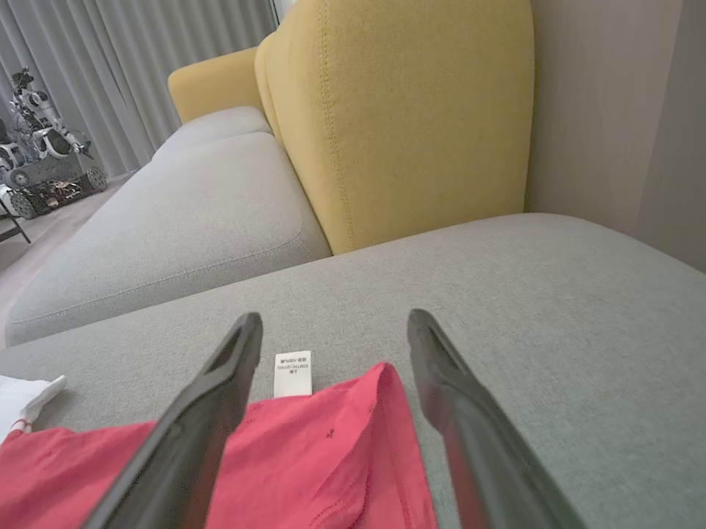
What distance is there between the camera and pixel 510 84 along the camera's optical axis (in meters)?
0.49

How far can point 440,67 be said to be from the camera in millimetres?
459

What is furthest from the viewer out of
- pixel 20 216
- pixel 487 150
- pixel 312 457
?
pixel 20 216

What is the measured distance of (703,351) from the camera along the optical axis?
23.8 cm

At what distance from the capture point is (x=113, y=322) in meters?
0.40

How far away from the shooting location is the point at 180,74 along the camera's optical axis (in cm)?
251.8

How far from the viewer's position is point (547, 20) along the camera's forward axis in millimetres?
482

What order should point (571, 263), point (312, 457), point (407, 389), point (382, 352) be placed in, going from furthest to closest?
point (571, 263)
point (382, 352)
point (407, 389)
point (312, 457)

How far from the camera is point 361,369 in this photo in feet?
0.84

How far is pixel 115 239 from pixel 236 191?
25.4 cm

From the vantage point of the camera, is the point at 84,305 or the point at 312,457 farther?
the point at 84,305

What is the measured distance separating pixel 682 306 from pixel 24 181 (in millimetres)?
3652

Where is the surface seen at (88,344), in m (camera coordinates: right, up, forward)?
(-0.277, -0.083, 0.354)

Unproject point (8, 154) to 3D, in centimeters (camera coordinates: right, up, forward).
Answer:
(-276.0, 89.4, 272.2)

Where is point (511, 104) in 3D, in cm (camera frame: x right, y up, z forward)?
(20.7, 20.9, 50.3)

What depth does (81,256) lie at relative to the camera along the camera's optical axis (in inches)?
24.58

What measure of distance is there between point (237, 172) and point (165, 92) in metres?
2.92

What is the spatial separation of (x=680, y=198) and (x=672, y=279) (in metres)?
0.20

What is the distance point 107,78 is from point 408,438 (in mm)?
3891

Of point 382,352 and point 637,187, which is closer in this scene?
point 382,352

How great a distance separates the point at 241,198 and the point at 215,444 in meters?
0.72

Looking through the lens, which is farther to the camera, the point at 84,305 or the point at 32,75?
the point at 32,75

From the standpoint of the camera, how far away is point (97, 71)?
9.727 ft
